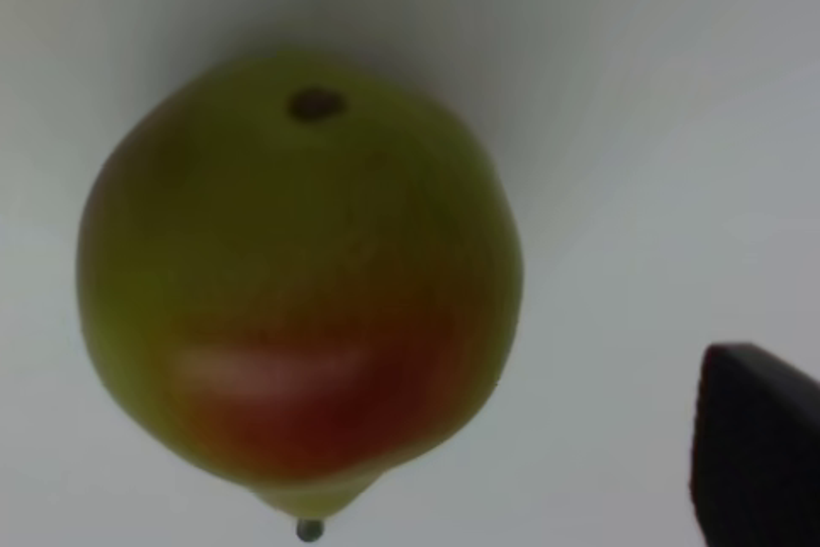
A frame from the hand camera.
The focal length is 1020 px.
Width-wise, the red-blushed green pear comes in at 2.6 inches.
